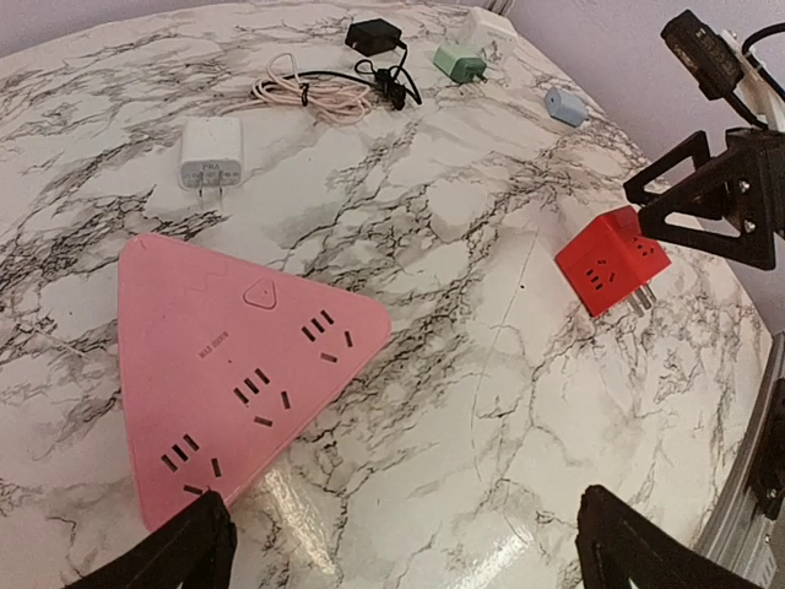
Which side of the white plug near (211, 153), left or right as the camera sees it, would you poke so that it slides closer to the black adapter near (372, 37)?
A: right
B: left
=> B
Listing them right to left as the camera sees them, which should I name first, the black adapter or the white plug?
A: the black adapter
B: the white plug
=> A
Pushing a blind up over this picture from the bottom, which disappears first: the black adapter or the white plug?
A: the black adapter
B: the white plug
=> B
After a quarter turn clockwise of the image, which of the black adapter or the pink triangular socket block near (238, 349) lies closer to the left edge?
A: the black adapter
B: the pink triangular socket block
=> B
